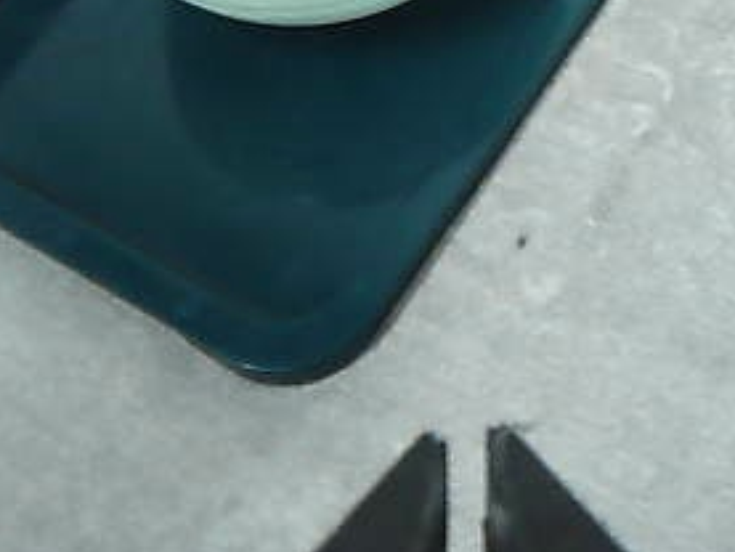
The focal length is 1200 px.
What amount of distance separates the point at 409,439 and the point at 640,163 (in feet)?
0.297

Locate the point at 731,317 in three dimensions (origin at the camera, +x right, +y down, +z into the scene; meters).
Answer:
(0.085, 0.010, 0.278)

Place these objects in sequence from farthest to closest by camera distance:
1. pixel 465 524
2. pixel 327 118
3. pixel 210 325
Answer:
pixel 327 118 → pixel 210 325 → pixel 465 524

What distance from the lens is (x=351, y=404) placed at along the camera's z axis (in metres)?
0.285

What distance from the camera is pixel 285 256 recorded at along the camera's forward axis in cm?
29.9

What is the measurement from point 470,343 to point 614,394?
0.036 m

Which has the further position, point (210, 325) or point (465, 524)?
point (210, 325)

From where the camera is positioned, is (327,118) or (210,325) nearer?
(210,325)

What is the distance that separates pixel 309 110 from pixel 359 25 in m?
0.030

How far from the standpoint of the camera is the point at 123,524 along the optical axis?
283 millimetres

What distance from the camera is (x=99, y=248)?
0.999ft

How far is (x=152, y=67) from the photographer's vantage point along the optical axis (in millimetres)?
332

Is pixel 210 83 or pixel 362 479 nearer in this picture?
pixel 362 479

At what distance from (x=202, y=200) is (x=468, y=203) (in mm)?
68

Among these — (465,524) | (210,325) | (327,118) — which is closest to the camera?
(465,524)

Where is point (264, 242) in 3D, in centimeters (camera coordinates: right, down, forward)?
(-2.6, -0.8, 30.1)

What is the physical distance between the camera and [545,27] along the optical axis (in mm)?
313

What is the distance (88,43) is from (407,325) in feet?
0.413

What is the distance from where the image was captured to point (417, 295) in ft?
0.964

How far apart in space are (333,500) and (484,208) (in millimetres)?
80

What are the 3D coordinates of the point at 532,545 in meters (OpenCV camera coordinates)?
(0.013, 0.022, 0.099)

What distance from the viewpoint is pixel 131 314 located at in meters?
0.305

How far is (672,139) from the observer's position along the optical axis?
29.9 centimetres
